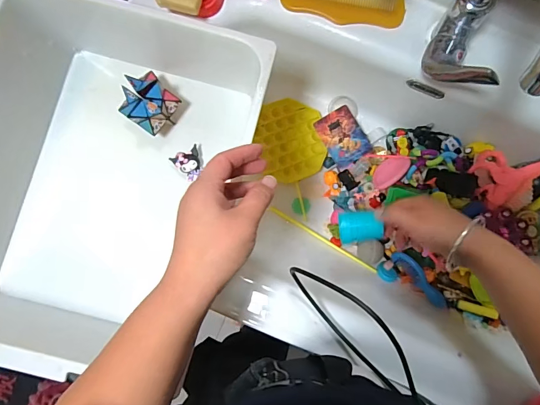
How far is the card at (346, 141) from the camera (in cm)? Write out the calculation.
Edge pixels: (328, 113), (357, 160)
Physical span ~ 8.7 cm
Apparent span = sqrt((357 - 328)**2 + (160 - 113)**2) = 55 px
Focal length ~ 390 px
Depth = focal length * physical span / apparent span = 390 * 8.7 / 55 = 61.7 cm
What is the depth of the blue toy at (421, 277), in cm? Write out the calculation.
Edge pixels: (396, 252), (446, 307)
Physical span ~ 11.0 cm
Apparent span = sqrt((446 - 396)**2 + (307 - 252)**2) = 74 px
Depth = focal length * physical span / apparent span = 390 * 11.0 / 74 = 58.0 cm
